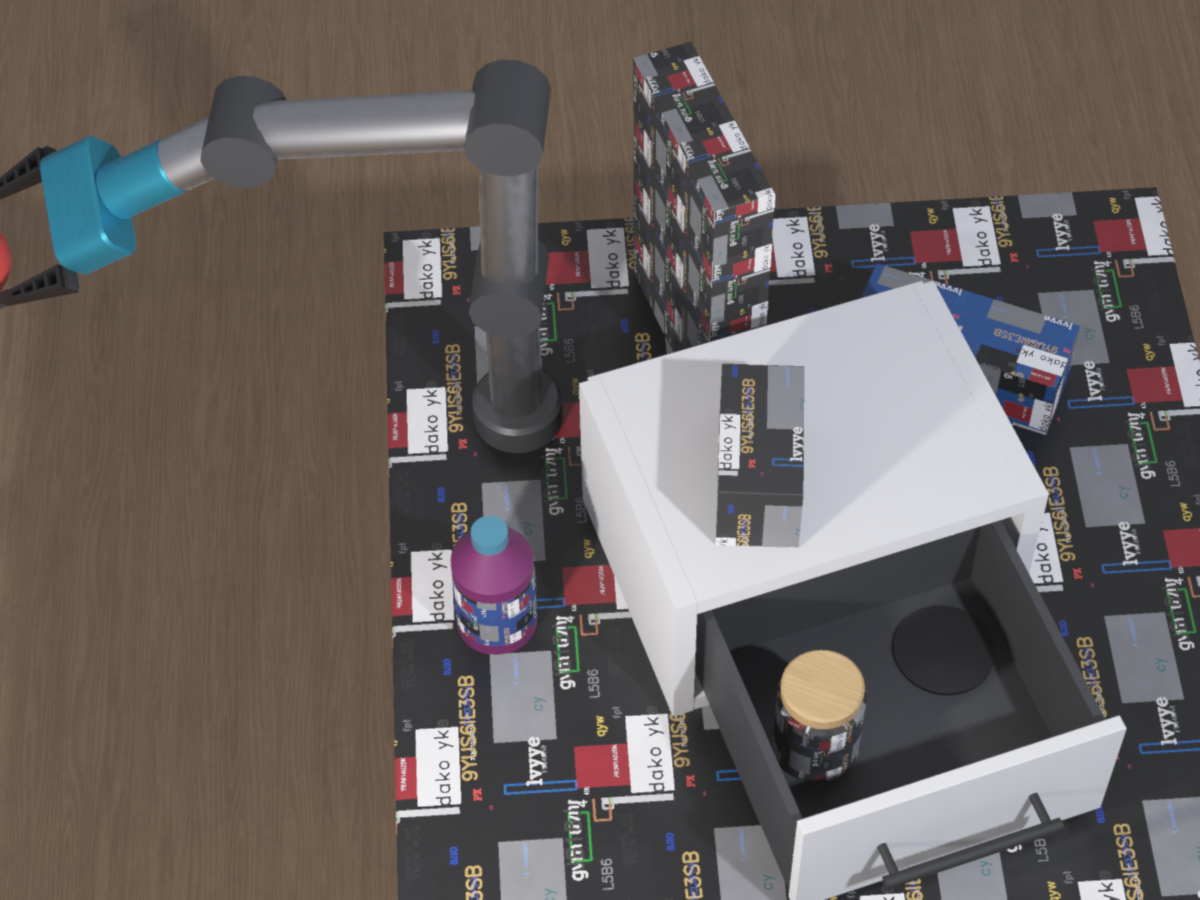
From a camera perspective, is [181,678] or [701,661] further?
[181,678]

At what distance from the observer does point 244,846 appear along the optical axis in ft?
9.830

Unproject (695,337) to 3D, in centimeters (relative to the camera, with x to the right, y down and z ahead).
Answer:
(8.4, -10.0, 225.1)

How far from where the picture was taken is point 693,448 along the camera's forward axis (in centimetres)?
207.6

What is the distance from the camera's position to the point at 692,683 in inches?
82.61

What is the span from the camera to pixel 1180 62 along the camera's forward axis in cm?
368.2

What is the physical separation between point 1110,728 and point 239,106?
2.758 feet

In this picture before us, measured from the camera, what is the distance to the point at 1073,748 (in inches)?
76.58

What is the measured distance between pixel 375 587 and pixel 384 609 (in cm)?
3.5

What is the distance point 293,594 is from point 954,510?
1339 mm

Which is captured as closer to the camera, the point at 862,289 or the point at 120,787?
the point at 862,289

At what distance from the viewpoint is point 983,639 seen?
2144 millimetres

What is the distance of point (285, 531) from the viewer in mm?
3245

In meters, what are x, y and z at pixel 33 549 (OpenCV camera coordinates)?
(-0.720, 0.126, 3.234)

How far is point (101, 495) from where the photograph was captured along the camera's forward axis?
10.760 ft

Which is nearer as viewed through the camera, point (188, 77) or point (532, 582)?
point (532, 582)

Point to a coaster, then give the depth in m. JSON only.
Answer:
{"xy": [944, 650], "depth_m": 2.138}

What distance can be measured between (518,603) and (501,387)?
0.219 m

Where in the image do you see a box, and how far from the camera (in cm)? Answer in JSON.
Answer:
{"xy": [696, 205], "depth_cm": 211.1}
